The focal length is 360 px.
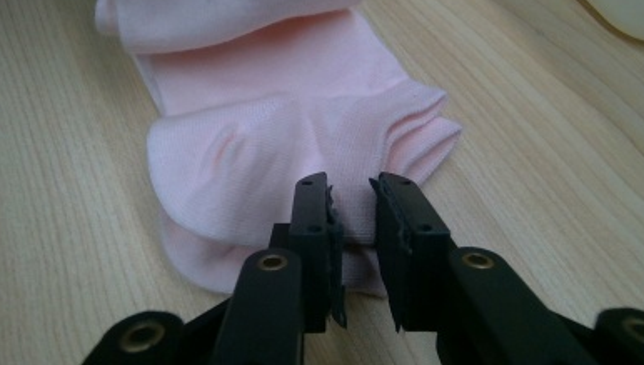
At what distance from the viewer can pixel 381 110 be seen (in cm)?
10.1

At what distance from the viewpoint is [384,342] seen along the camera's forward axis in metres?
0.104

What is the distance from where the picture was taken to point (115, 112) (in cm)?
12.6

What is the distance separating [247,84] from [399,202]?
0.207 ft

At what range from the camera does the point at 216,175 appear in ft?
0.291

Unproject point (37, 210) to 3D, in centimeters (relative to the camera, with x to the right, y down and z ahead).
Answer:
(-8.8, 0.9, 11.1)

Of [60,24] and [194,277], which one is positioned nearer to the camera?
[194,277]

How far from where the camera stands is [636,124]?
0.466 feet

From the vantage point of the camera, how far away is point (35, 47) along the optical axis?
135 millimetres

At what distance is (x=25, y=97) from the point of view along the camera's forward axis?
0.414 ft

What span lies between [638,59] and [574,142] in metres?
0.060

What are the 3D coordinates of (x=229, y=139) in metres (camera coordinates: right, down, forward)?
(-0.023, -0.011, 0.091)

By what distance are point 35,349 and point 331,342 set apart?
0.079 m

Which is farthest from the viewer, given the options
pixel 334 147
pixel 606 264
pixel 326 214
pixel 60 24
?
pixel 60 24

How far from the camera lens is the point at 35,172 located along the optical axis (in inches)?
4.56

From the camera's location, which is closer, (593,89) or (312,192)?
(312,192)

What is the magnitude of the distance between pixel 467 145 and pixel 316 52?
0.210ft

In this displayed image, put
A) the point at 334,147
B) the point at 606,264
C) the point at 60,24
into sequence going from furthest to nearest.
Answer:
the point at 60,24, the point at 606,264, the point at 334,147

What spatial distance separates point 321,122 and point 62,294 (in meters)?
0.088

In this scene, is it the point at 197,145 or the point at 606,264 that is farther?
the point at 606,264

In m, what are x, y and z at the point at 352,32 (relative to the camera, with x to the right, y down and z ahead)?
(0.011, -0.051, 0.123)

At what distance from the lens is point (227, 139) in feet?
0.299

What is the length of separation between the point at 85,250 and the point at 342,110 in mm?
87
